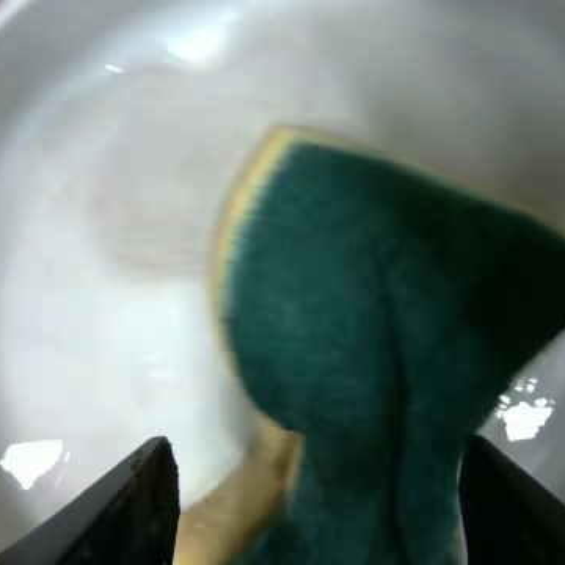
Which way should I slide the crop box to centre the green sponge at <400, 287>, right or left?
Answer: right
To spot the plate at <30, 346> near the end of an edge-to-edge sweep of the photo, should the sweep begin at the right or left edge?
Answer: right
